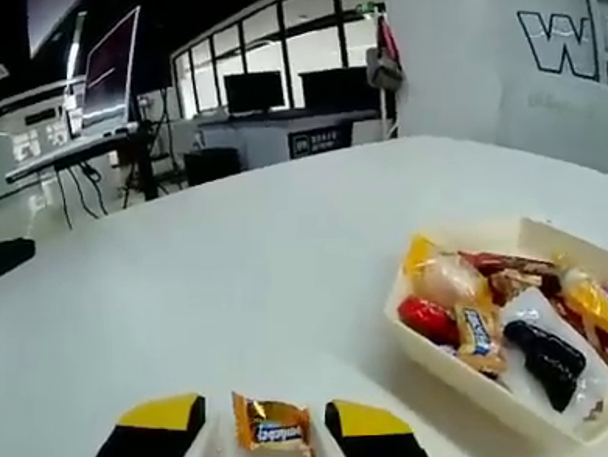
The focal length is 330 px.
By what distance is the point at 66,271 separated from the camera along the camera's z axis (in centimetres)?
29.0

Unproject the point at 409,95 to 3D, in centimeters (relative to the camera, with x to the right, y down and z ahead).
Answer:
(84.9, -104.3, 233.8)

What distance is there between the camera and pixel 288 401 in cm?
14.4

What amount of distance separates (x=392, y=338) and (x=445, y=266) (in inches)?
2.11

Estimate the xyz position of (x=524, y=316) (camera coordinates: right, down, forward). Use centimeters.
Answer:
(11.8, 4.3, 14.0)

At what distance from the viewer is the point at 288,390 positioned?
0.493 feet

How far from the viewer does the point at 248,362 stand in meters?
0.170

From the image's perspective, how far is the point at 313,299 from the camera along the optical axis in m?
0.225

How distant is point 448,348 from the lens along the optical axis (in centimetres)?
14.1

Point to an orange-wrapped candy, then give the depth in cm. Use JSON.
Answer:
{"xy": [272, 426], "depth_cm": 11.3}

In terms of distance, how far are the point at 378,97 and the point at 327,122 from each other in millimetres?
569

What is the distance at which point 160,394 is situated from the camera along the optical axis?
0.482ft

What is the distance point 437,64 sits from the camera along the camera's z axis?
2120mm

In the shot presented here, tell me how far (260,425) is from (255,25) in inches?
195.27

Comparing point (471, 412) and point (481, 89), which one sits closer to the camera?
point (471, 412)

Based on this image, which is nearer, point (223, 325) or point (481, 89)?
point (223, 325)

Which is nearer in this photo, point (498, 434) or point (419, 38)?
point (498, 434)

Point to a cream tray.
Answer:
[529, 415]

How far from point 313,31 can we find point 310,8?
32.5 cm

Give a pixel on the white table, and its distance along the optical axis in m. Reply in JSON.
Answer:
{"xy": [209, 283], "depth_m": 0.254}
